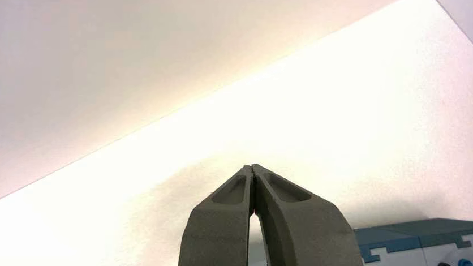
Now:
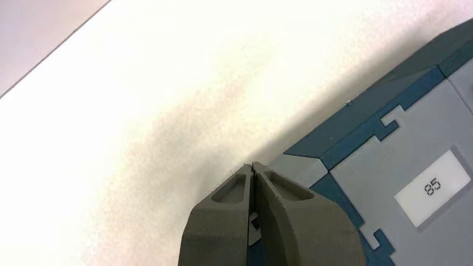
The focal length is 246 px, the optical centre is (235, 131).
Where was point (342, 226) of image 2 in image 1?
on the gripper
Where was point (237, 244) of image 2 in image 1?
on the gripper
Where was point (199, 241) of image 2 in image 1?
on the gripper
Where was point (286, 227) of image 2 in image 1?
on the gripper
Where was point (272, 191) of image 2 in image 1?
on the gripper
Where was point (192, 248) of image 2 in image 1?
on the gripper
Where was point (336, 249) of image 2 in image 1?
on the gripper
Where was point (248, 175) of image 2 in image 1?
on the gripper
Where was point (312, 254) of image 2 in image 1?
on the gripper
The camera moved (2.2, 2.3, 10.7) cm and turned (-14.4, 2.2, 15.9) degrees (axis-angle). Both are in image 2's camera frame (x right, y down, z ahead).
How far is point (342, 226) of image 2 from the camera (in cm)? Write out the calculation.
Match in image 1: it moves with the camera, so can't triangulate
Estimated depth ≈ 7.2 cm
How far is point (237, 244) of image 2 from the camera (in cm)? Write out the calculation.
Match in image 1: it moves with the camera, so can't triangulate
Estimated depth ≈ 6.9 cm
